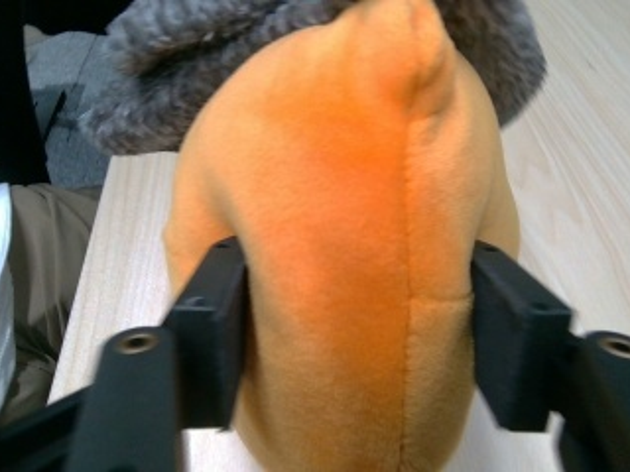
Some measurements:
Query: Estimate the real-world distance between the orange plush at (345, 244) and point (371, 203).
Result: Roughly 0.9cm
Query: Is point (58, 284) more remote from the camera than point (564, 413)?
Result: Yes
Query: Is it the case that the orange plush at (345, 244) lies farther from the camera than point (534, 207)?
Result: No
